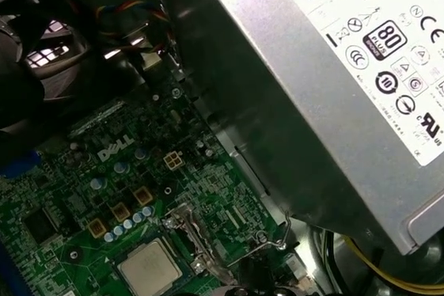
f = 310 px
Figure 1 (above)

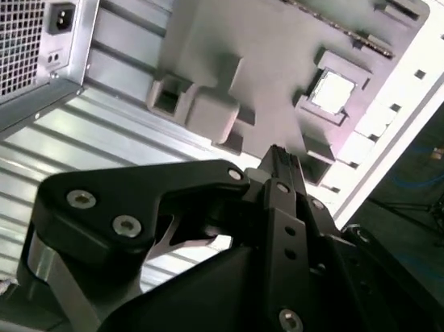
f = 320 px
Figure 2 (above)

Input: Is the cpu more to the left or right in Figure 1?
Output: left
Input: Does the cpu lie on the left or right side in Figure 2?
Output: right
